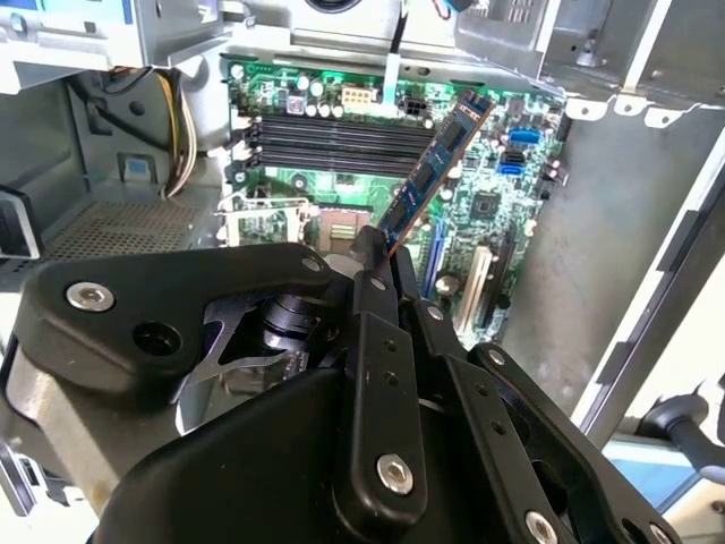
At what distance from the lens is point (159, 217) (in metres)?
0.29

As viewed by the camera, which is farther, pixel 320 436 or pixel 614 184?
pixel 614 184

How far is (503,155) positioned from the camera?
33.1cm

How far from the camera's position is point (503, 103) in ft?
1.03

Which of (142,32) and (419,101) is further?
(419,101)

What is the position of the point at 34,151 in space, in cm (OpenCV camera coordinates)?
(-19.4, -7.1, 26.3)

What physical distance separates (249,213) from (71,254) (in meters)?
0.12

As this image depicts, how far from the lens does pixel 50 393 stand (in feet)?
0.21

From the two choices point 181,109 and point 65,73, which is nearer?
point 65,73

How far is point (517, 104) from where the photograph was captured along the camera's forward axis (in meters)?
0.31

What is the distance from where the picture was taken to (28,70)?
16.5 centimetres

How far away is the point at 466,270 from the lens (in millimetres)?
388

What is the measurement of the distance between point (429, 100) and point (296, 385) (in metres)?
0.28

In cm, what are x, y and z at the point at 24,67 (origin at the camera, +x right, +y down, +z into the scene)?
(-12.3, -7.4, 16.2)

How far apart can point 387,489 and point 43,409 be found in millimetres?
52

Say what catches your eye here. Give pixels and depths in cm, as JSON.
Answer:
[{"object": "green motherboard", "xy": [500, 204], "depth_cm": 35.7}, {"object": "ram", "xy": [437, 166], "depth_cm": 14.2}]

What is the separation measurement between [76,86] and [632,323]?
0.37 metres

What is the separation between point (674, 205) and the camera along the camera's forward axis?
233mm
